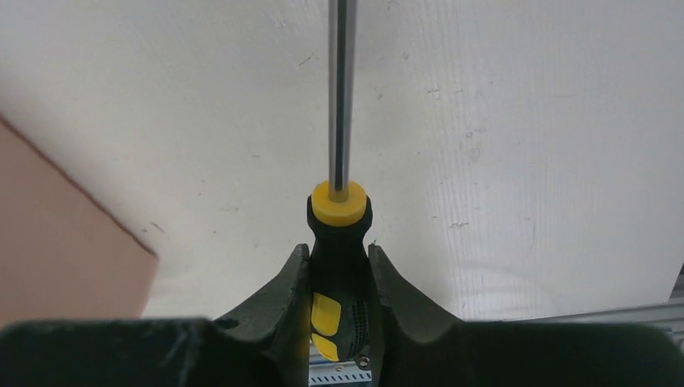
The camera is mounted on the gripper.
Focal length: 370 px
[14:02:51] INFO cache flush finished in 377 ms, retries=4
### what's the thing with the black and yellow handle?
a screwdriver

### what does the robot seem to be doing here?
gripping and moving a screwdriver

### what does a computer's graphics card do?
it handles drawing the images and video that get shown on the screen.

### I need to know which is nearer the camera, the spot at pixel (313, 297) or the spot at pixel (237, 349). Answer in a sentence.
Between the spot at pixel (313, 297) and the spot at pixel (237, 349), the one closer to the camera is the spot at pixel (237, 349).

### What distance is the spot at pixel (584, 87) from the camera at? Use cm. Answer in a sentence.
The camera sees the spot at pixel (584, 87) at a depth of 25 cm.

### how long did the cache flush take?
the cache flush took 377 ms.

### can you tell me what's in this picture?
a dark gripper is holding a screwdriver with its metal shaft pointing up, over a scuffed whitish surface with a flat pinkish thing on the left.

